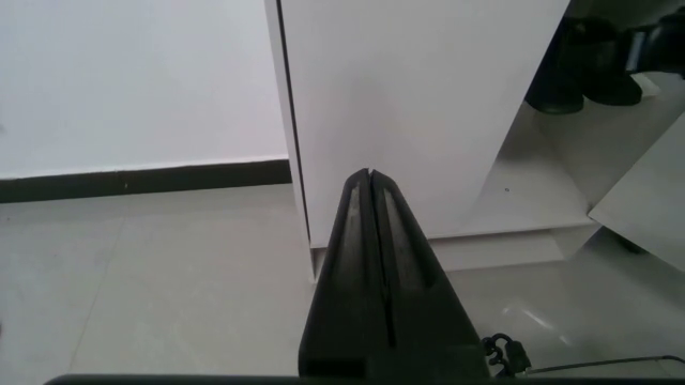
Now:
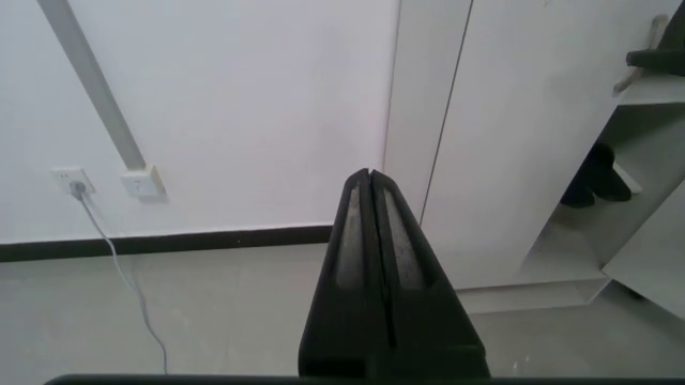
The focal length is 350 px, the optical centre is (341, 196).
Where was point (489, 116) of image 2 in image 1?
out of view
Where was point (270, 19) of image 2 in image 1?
out of view
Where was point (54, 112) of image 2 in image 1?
out of view
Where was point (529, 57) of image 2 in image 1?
out of view
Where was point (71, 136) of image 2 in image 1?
out of view
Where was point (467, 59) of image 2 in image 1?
out of view
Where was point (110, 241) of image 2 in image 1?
out of view
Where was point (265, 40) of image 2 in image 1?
out of view
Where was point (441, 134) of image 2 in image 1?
out of view
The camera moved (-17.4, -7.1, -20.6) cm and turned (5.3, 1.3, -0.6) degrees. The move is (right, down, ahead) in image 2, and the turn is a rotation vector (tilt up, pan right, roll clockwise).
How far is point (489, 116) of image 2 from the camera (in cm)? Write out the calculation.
In image 1: out of view, so can't triangulate
Estimated depth ≈ 39.6 cm
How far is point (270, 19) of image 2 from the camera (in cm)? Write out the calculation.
In image 1: out of view, so can't triangulate
Estimated depth ≈ 52.4 cm
